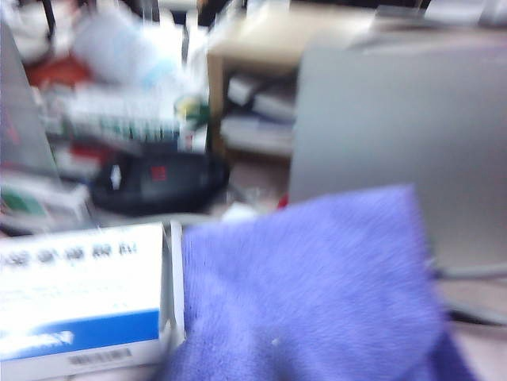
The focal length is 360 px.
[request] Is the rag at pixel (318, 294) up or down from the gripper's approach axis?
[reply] down
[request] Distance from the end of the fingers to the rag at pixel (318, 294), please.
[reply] 4.6 in
